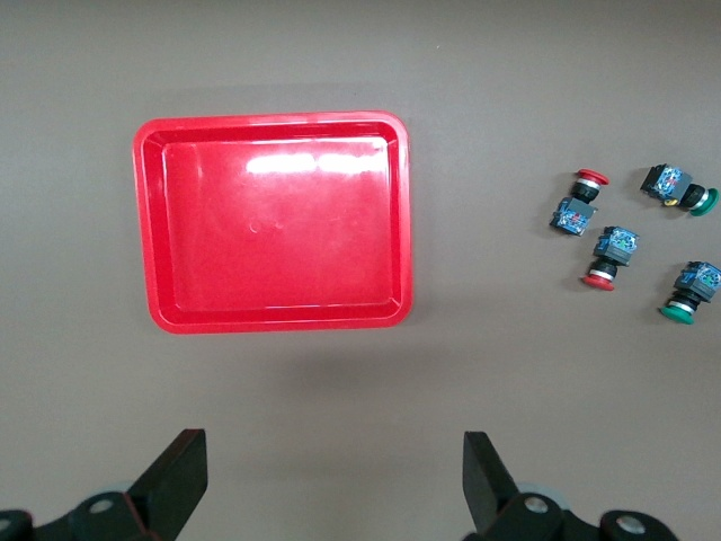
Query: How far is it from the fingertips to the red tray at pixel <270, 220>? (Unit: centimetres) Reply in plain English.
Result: That's about 43.0 cm.
